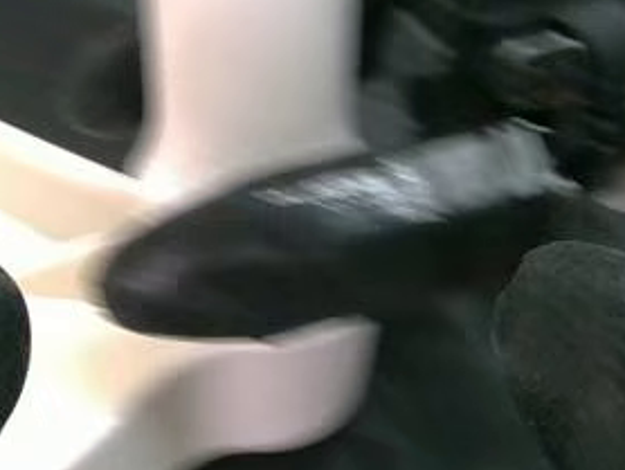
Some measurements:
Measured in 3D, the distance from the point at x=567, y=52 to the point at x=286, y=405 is 9 cm.
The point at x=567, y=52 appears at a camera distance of 17 cm.
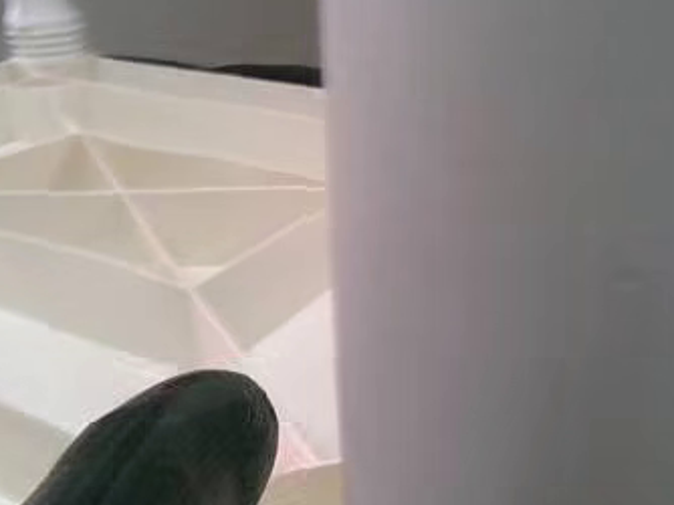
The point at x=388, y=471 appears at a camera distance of 6 cm.
